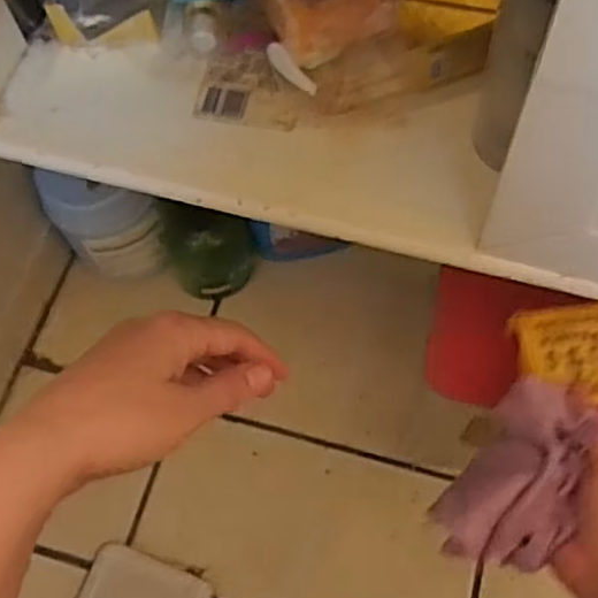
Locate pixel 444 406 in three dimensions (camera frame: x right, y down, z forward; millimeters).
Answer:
(140, 102, 766)

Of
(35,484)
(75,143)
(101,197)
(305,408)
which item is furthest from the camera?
(305,408)

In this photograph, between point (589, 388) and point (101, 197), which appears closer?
point (589, 388)

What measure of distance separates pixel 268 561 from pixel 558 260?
1.423 feet

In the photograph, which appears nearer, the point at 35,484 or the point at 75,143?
the point at 35,484

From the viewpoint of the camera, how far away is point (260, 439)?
78.6cm

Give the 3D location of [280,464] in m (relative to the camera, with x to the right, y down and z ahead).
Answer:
(-0.018, 0.158, 0.779)

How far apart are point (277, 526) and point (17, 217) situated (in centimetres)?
39.4

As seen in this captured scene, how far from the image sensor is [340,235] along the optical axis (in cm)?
48.3

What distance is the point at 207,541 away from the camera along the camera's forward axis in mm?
759

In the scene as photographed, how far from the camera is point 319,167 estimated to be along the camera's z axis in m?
0.495

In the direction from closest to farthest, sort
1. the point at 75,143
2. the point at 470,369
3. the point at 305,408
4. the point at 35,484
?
the point at 35,484
the point at 75,143
the point at 470,369
the point at 305,408

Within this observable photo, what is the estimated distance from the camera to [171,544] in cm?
76.1

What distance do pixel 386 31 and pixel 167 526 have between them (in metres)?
0.509

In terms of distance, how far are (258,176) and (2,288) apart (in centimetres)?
41.3

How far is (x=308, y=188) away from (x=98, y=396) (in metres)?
0.211

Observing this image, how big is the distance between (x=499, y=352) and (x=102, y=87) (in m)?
0.335

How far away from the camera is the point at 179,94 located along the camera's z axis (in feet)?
1.695

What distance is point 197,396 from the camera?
363 mm

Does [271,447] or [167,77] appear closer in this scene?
[167,77]

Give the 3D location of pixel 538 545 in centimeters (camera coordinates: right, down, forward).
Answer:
(15.2, 15.5, 51.2)

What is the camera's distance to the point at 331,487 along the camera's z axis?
768mm

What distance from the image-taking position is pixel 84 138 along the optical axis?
1.651ft
